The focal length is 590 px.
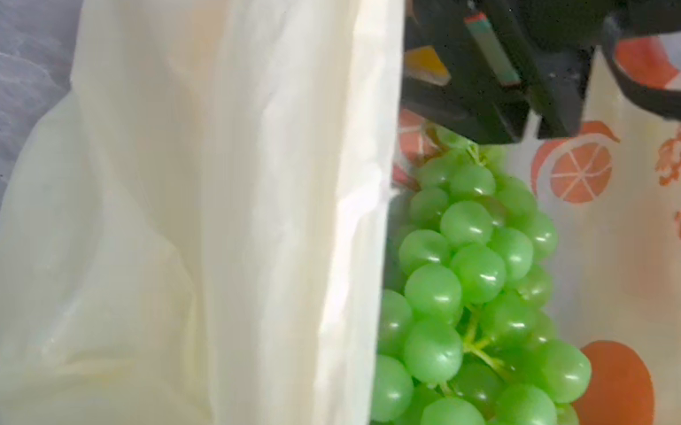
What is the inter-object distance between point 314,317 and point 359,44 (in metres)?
0.036

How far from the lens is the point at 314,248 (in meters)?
0.076

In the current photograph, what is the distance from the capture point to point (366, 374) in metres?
0.077

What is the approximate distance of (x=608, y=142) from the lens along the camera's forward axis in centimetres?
23.6

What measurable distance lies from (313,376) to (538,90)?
0.147 metres

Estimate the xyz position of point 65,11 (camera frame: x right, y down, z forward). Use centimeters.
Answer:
(-10.7, -7.2, 22.5)

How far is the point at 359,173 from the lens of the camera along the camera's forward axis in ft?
0.258

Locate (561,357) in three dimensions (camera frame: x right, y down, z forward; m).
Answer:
(0.068, 0.043, 0.189)

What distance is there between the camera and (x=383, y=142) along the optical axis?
0.266 ft

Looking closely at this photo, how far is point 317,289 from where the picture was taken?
7.6cm

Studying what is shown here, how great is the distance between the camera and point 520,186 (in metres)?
0.229

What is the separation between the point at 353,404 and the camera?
75 millimetres

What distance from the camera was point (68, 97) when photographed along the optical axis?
0.675 feet

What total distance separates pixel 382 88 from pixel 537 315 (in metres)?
0.143

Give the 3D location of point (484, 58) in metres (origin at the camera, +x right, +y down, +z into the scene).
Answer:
(0.043, -0.044, 0.188)
